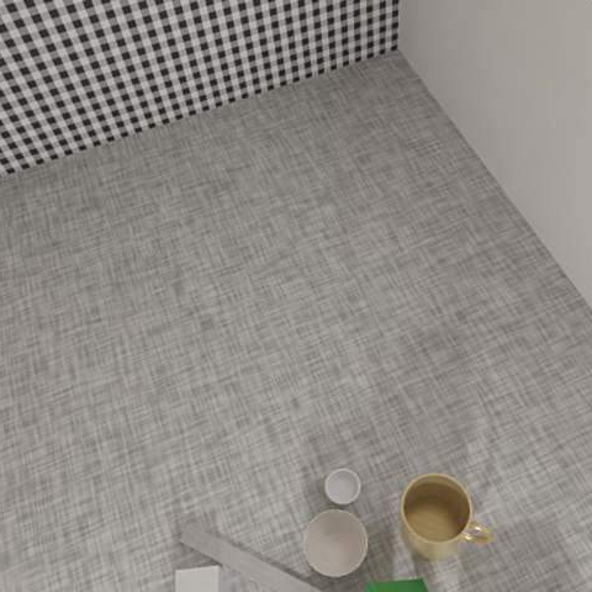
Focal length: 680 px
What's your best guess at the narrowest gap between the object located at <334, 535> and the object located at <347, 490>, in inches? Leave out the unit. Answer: 0.9
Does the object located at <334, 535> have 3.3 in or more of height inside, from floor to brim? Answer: no
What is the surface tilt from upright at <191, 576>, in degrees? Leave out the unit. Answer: 90
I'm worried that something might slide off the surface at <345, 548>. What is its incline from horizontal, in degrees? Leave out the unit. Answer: 2
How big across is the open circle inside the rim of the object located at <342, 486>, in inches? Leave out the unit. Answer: 1.8
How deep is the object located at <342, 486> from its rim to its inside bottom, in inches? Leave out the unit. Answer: 0.6
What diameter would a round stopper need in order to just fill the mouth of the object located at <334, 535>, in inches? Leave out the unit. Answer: 3.4
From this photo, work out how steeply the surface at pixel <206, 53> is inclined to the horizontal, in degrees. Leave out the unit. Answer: 90
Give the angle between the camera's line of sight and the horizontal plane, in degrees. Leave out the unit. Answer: 57
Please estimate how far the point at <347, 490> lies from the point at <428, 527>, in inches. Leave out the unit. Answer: 5.0
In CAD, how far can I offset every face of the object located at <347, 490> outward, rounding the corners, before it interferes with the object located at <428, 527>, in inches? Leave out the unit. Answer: 2.6
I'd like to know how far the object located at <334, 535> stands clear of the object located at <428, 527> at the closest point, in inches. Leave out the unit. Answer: 1.9
